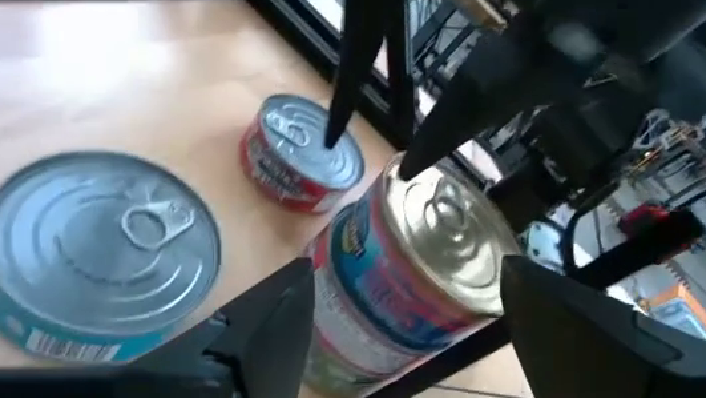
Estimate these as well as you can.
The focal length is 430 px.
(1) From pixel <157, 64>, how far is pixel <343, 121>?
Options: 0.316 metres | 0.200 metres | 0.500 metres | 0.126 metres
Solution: 0.200 metres
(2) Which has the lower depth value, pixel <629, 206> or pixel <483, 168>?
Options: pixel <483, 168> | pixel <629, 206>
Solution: pixel <483, 168>
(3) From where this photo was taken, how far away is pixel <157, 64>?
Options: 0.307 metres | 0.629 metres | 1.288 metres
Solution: 0.307 metres
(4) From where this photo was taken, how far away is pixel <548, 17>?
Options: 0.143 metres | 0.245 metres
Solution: 0.143 metres
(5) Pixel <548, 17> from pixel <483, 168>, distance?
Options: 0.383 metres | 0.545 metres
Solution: 0.383 metres
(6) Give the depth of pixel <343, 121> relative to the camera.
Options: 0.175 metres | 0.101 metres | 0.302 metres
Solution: 0.175 metres
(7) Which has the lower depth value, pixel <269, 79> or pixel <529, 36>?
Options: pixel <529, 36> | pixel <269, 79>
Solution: pixel <529, 36>
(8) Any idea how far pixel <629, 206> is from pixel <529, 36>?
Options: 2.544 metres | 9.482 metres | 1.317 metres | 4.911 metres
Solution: 4.911 metres
